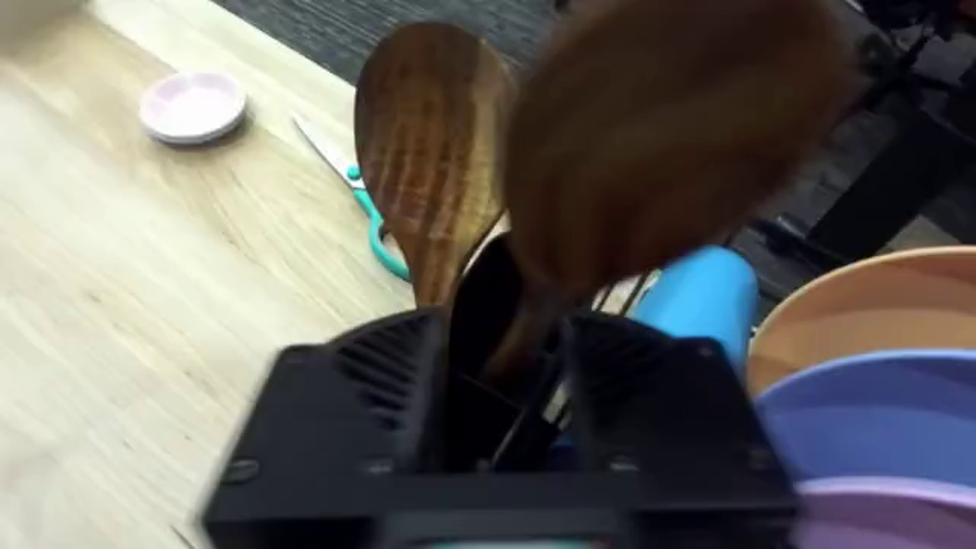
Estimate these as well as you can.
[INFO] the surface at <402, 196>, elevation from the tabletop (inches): 7
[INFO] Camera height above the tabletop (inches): 13
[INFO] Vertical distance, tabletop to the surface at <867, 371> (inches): 6
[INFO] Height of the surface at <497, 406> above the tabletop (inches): 4
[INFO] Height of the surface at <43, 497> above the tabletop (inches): 0
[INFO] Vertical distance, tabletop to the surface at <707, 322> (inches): 4
